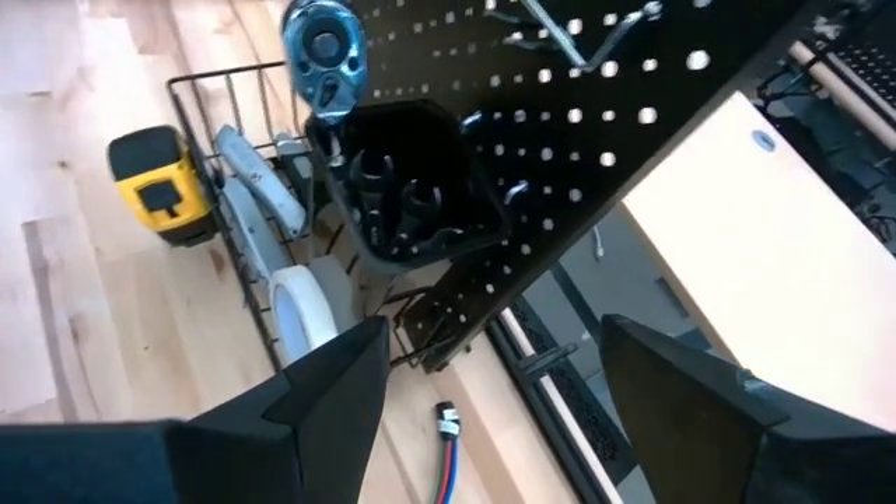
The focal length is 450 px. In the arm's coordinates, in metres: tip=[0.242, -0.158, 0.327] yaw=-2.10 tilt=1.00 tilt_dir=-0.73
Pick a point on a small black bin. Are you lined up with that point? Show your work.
Small black bin: pixel (409, 186)
Going straight down, the gripper lands at: (342, 498)
Offset right in the image ≈ -0.006 m, ignoring height (the point only appears right of the landing spot because of the viewpoint)
Offset up in the image ≈ 0.127 m
Image right, in the arm's axes = (cos(yaw), sin(yaw)) = (cos(-2.10), sin(-2.10)) = (-0.505, -0.863)
Image up, in the arm's axes = (-sin(yaw), cos(yaw)) = (0.863, -0.505)
Move = offset right · image right + offset up · image up = -0.006 · (-0.505, -0.863) + 0.127 · (0.863, -0.505) = (0.113, -0.059) m
Target = tip + move = (0.242, -0.158) + (0.113, -0.059) = (0.355, -0.217) m
Distance to move = √(0.113² + (-0.059)²) = 0.127 m
Lined up (within 0.02 m)? 0.127 ≥ 0.02, so no
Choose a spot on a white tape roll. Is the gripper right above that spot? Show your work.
White tape roll: pixel (300, 307)
Going straight down, the gripper lands at: (342, 498)
Offset right in the image ≈ -0.056 m
Offset up in the image ≈ 0.097 m
Image right, in the arm's axes = (cos(yaw), sin(yaw)) = (cos(-2.10), sin(-2.10)) = (-0.505, -0.863)
Image up, in the arm's axes = (-sin(yaw), cos(yaw)) = (0.863, -0.505)
Move = offset right · image right + offset up · image up = -0.056 · (-0.505, -0.863) + 0.097 · (0.863, -0.505) = (0.112, -0.001) m
Target = tip + move = (0.242, -0.158) + (0.112, -0.001) = (0.354, -0.159) m
Distance to move = √(0.112² + (-0.001)²) = 0.112 m
Lined up (within 0.02 m)? 0.112 ≥ 0.02, so no
